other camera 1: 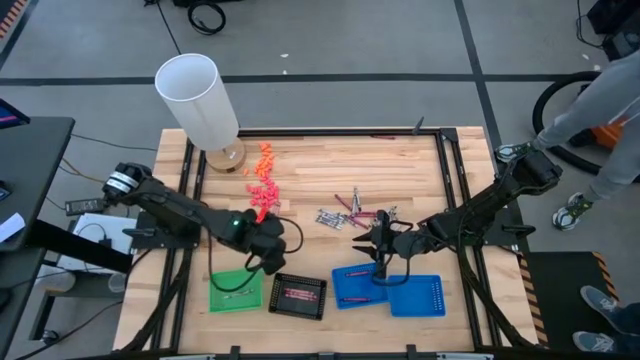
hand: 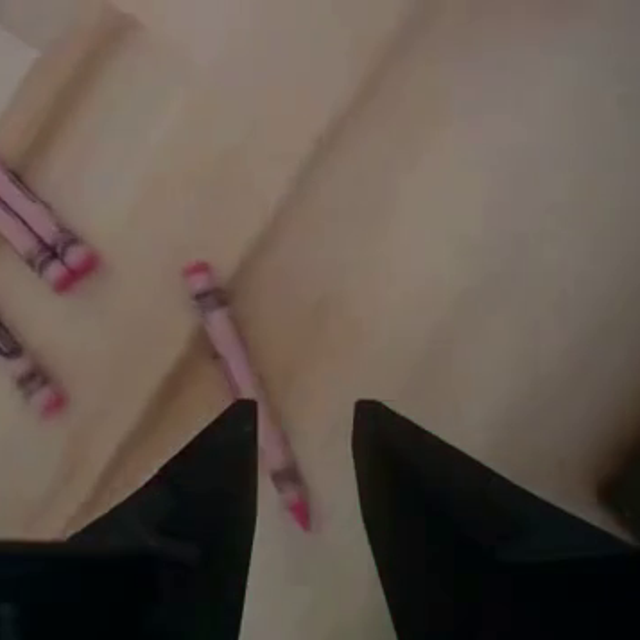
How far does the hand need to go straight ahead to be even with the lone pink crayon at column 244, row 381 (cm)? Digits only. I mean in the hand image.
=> 7.2
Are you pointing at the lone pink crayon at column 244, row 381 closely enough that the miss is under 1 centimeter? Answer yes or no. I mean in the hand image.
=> no
